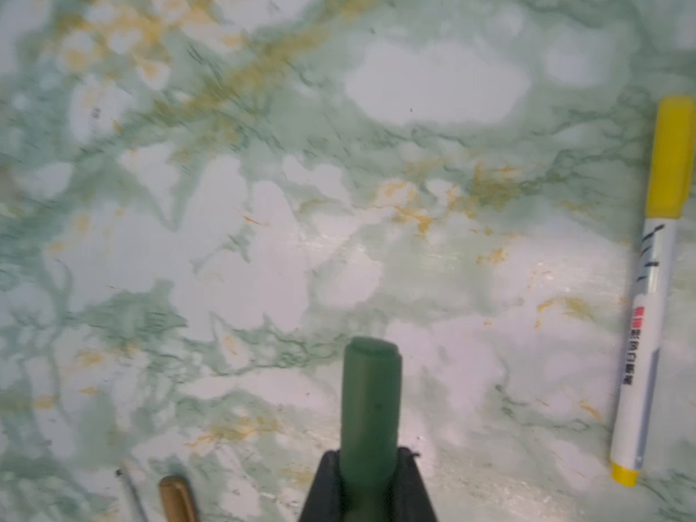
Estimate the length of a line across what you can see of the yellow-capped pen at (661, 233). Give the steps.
Physical size ≈ 14.0 cm
Edge pixels: (624, 484), (682, 96)
Size in pixels = √((682 - 624)² + (484 - 96)²) = 392 px
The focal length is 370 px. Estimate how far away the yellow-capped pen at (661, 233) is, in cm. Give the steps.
Distance from the camera = focal length · physical size / size in pixels = 370 · 14.0 / 392 = 13.2 cm
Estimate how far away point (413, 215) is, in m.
0.182
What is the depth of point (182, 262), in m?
0.235
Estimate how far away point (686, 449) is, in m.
0.149
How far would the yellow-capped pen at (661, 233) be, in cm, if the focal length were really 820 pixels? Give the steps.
Distance from the camera = focal length · physical size / size in pixels = 820 · 14.0 / 392 = 29.3 cm
